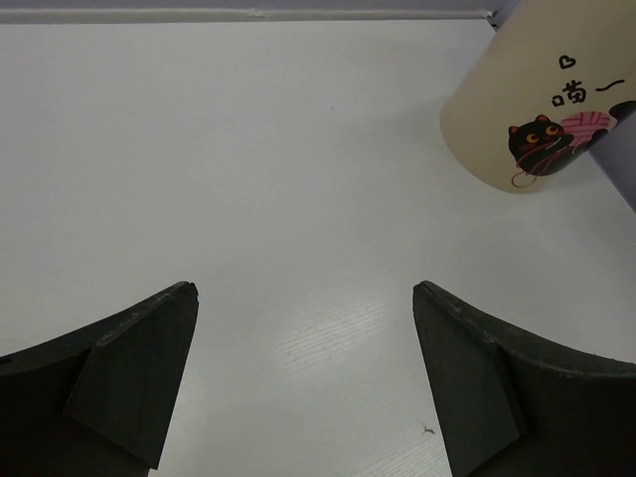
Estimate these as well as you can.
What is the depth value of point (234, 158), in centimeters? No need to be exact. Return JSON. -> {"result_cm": 48}
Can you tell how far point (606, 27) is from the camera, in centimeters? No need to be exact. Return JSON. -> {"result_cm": 38}
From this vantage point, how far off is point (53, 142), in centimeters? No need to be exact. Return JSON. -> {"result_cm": 42}
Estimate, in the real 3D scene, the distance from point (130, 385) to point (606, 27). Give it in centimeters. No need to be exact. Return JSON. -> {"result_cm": 50}
